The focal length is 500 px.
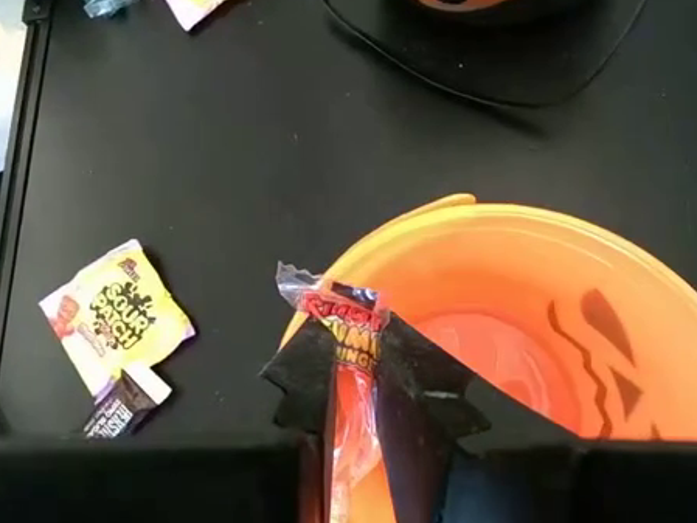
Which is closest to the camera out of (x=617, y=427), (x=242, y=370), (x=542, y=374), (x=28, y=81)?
(x=617, y=427)

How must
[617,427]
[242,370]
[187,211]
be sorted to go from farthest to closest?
[187,211], [242,370], [617,427]

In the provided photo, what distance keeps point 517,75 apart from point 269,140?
154 mm

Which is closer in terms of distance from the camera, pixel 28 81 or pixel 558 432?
pixel 558 432

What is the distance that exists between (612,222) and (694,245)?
0.040m

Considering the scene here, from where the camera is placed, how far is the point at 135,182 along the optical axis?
325 millimetres

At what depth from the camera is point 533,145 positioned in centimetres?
29.4

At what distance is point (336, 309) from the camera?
0.334 feet

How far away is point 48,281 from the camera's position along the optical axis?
31.9 cm

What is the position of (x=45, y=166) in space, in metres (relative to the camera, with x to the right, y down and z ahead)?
(-0.215, -0.067, 0.338)

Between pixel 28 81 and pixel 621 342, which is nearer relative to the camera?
pixel 621 342

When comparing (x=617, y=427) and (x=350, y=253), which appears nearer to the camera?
(x=350, y=253)

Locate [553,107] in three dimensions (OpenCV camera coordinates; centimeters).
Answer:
(11.6, -8.8, 29.7)

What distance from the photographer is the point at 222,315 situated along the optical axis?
0.983 ft

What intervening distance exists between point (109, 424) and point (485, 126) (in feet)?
0.916

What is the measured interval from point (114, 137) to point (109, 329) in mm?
136

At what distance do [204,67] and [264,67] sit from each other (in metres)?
0.044

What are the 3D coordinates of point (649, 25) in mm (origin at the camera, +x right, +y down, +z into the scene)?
(171, -135, 299)

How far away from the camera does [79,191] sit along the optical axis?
0.330m

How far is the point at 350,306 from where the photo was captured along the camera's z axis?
0.333ft

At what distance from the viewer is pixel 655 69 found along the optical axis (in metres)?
0.293

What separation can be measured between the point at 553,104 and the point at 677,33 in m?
0.078

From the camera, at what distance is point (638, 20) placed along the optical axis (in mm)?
300
